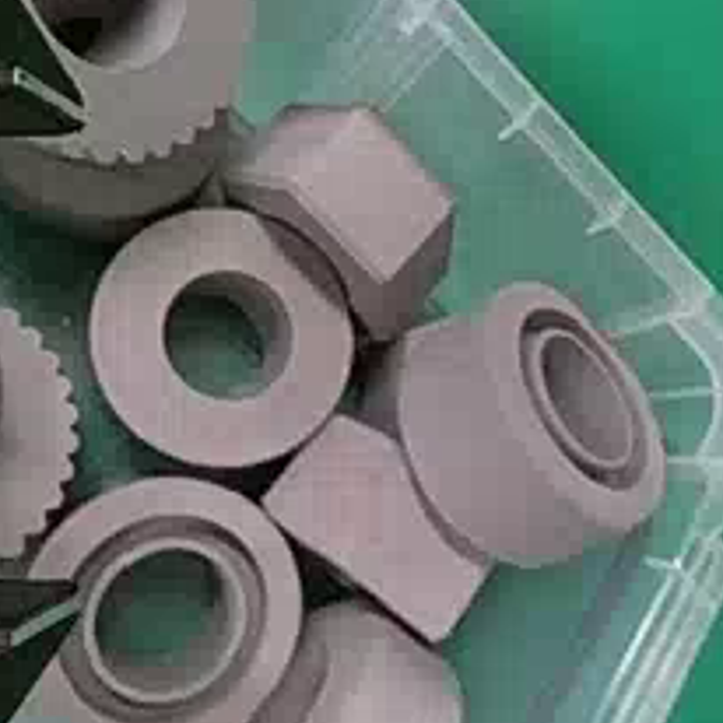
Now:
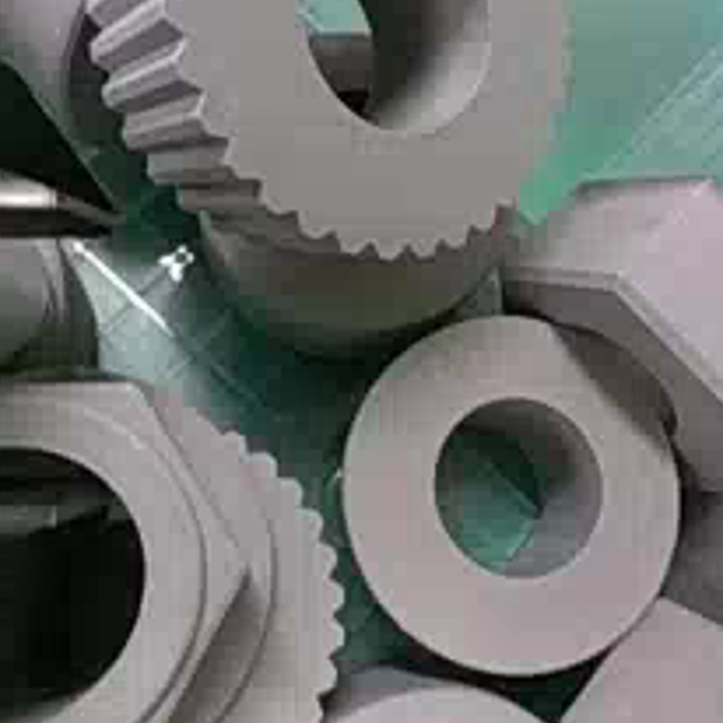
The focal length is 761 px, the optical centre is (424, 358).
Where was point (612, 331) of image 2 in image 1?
[296, 220]
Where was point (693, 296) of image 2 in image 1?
[349, 195]
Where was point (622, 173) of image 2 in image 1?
[317, 97]
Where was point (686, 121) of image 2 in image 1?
[351, 62]
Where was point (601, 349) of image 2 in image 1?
[291, 234]
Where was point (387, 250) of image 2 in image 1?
[105, 157]
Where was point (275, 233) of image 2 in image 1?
[17, 138]
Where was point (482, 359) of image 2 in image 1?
[200, 241]
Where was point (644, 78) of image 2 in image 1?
[319, 27]
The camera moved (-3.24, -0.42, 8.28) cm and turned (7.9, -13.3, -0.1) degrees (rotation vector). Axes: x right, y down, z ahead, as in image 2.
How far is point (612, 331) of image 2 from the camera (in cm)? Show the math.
Same point in image 1: (296, 220)
Lens distortion: small
Without the rotation = (296, 220) rotated by (-7.9, 13.3, 0.1) degrees = (475, 328)
Shift in x = 475 − 612 = -137 px
Pixels from centre = 475 − 424 = 51 px
Depth = (focal length × move right − pixels from centre × move ahead) ÷ shift = (761 × (-3.24) − 51 × 8.28) ÷ (-137) = (-2465.64 − 422.28) ÷ (-137) = -2887.92 ÷ (-137) = 21.1 cm
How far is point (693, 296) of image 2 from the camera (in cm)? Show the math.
Same point in image 1: (349, 195)
Lens distortion: small
Without the rotation = (349, 195) rotated by (-7.9, 13.3, 0.1) degrees = (527, 302)
Shift in x = 527 − 693 = -166 px
Pixels from centre = 527 − 424 = 103 px
Depth = (focal length × move right − pixels from centre × move ahead) ÷ shift = (761 × (-3.24) − 103 × 8.28) ÷ (-166) = (-2465.64 − 852.84) ÷ (-166) = -3318.48 ÷ (-166) = 20.0 cm
